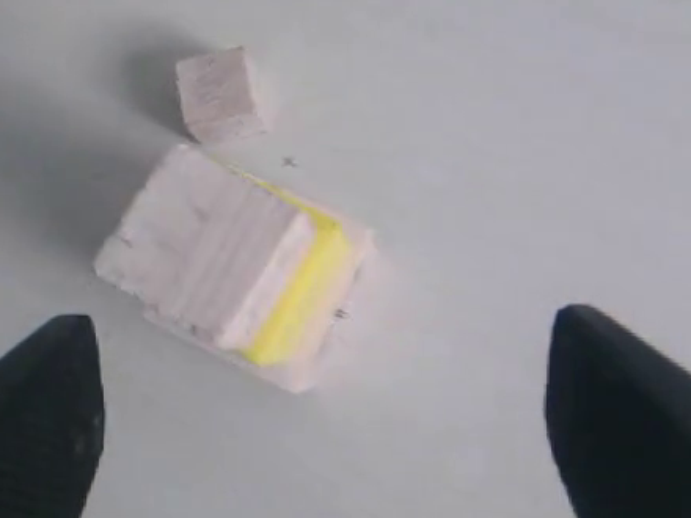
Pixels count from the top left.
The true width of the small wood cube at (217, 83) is 4 centimetres.
